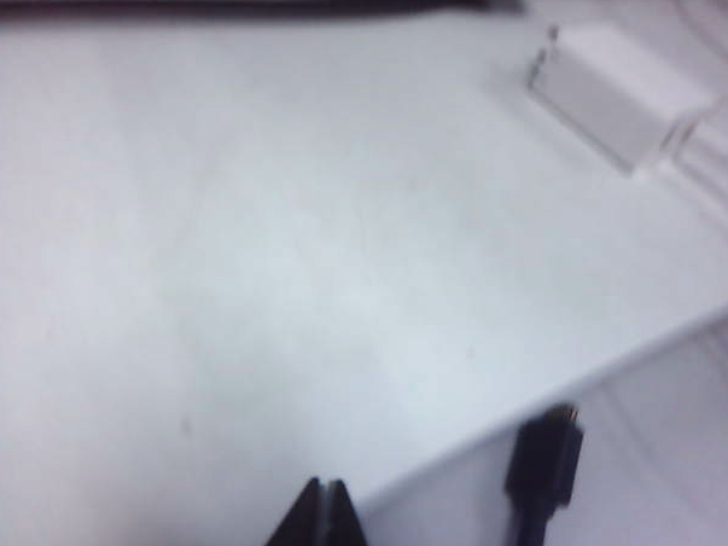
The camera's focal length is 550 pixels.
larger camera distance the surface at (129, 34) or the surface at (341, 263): the surface at (129, 34)
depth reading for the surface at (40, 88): 0.203 m
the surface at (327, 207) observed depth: 0.190 m
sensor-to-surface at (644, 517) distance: 0.183 m
